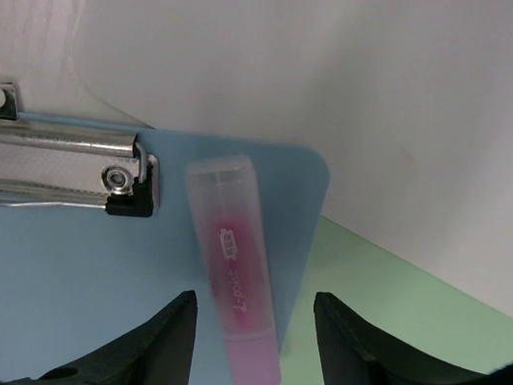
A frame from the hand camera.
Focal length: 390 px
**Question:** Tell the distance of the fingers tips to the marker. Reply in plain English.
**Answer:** Right now, the marker is 0.8 centimeters from the gripper tips.

